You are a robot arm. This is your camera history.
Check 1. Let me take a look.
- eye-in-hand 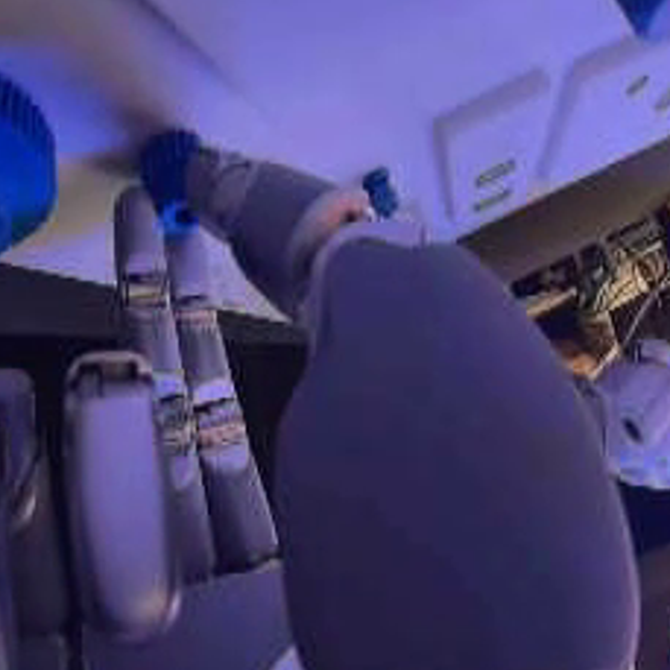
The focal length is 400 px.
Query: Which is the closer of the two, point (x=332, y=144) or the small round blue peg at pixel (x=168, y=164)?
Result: the small round blue peg at pixel (x=168, y=164)
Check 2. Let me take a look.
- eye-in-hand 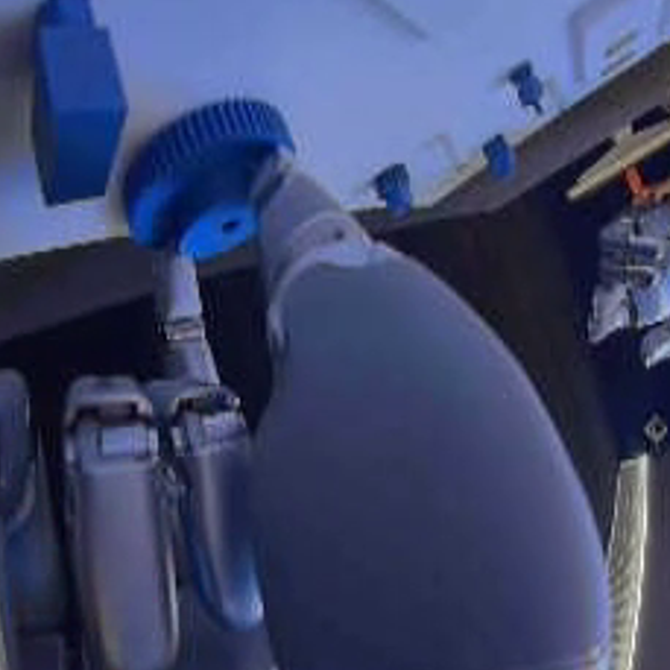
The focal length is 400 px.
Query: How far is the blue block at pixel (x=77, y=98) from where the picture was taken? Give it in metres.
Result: 0.047 m
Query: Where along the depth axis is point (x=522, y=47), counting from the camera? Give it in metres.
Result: 0.159 m
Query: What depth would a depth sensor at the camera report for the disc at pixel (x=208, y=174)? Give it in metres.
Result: 0.116 m
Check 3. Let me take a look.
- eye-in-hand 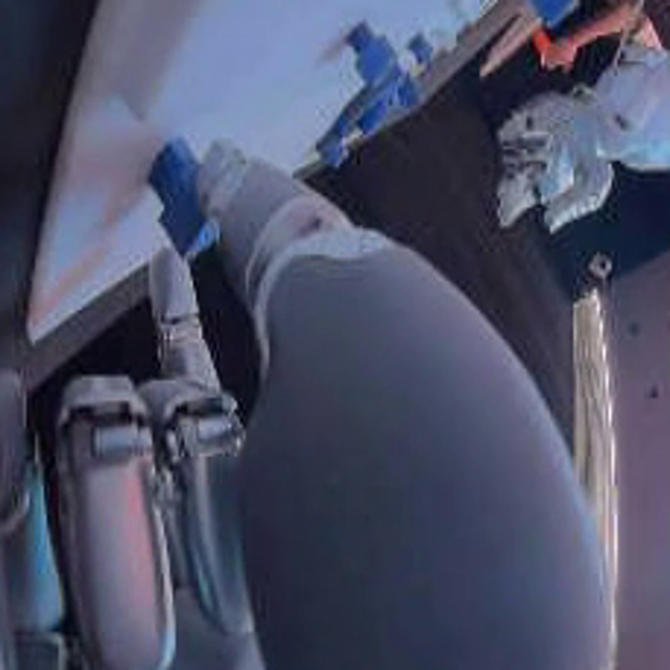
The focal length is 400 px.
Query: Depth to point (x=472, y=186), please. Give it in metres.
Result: 1.876 m
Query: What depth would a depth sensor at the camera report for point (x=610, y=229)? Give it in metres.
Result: 2.421 m
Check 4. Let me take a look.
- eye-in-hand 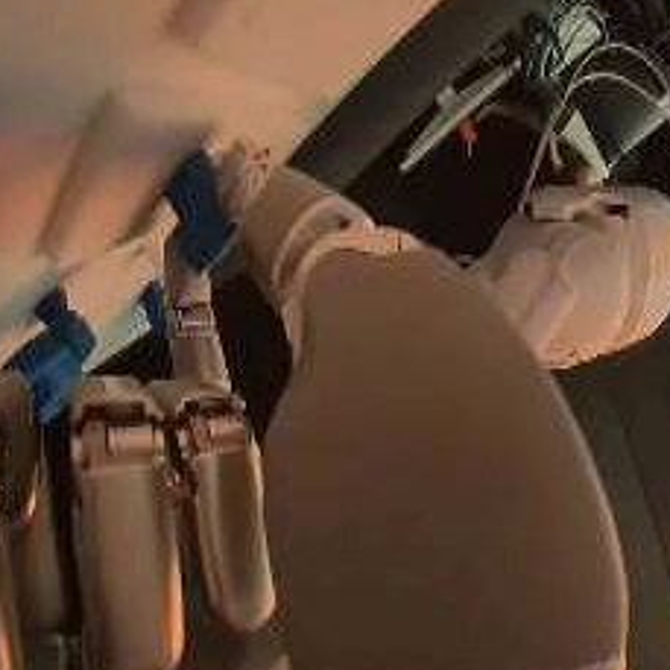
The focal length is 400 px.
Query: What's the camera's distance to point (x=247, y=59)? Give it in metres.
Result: 0.099 m
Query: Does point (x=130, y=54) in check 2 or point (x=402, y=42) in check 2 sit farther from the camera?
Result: point (x=402, y=42) in check 2
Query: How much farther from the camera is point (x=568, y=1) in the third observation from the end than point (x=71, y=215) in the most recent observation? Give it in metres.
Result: 0.045 m
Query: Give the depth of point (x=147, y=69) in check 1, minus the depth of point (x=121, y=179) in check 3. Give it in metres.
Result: -0.021 m
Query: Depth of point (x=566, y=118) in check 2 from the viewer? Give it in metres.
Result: 0.327 m
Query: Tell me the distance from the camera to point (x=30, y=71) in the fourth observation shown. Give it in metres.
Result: 0.050 m
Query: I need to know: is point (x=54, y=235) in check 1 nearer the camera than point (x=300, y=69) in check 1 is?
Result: no
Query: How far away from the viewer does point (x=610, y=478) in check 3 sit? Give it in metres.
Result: 1.703 m
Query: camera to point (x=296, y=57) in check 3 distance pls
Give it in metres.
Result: 0.109 m
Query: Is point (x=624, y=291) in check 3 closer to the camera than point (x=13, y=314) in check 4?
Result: no
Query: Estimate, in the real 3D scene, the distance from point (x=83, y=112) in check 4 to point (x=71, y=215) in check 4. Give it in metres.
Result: 0.027 m
